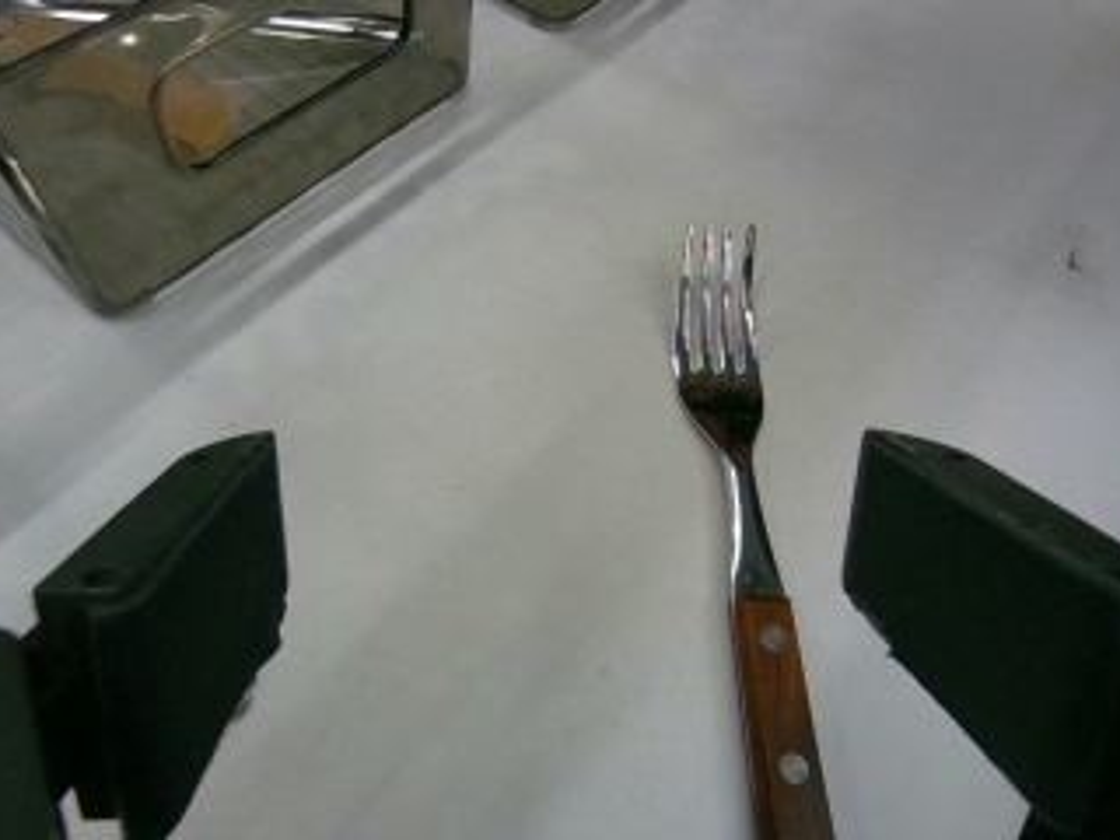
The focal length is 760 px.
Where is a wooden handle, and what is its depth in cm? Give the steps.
Location: (789, 785)
Edge pixels: (746, 724), (808, 715)
Size in pixels = √((808 - 746)² + (724 - 715)²) = 63 px
True size ≈ 1.3 cm
Depth = focal length × true size / size in pixels = 760 × 1.3 / 63 = 15.7 cm
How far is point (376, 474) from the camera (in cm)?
19.3
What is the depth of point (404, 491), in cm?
19.1
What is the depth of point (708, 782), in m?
0.163
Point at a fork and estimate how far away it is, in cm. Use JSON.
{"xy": [715, 358], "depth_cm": 21.7}
